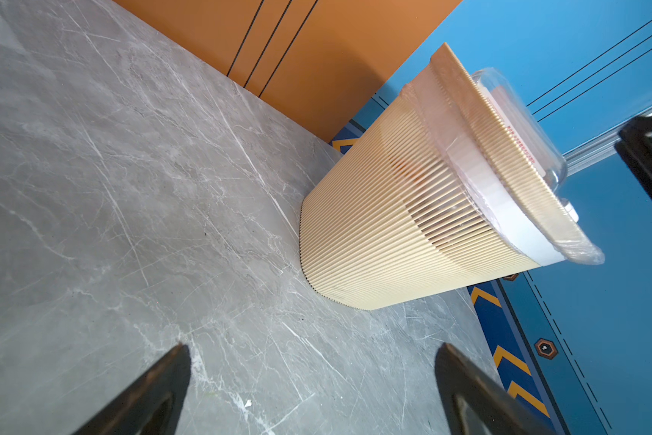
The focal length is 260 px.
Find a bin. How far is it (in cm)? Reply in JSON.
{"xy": [435, 212], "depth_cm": 24.3}
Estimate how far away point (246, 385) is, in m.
0.281
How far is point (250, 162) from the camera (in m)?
0.442
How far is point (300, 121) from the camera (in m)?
0.614
